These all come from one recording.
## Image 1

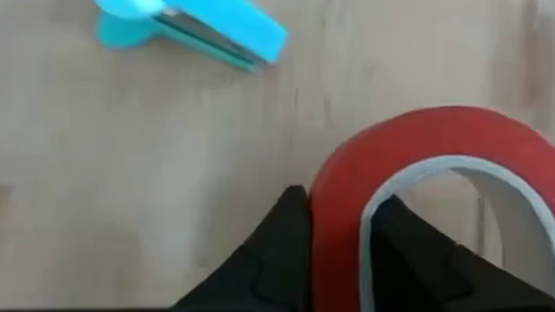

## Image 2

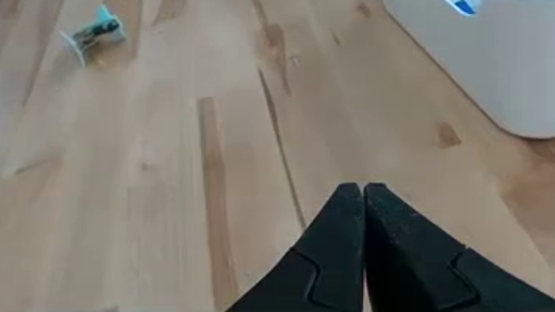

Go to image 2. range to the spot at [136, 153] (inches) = 12.4
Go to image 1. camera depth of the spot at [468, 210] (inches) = 5.5
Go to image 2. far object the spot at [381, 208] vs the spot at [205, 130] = spot at [205, 130]
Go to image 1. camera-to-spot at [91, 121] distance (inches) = 5.3
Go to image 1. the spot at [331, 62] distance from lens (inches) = 5.6
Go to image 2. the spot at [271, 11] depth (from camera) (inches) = 15.5
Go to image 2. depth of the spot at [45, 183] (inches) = 12.5
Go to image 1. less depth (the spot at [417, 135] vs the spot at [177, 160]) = spot at [417, 135]
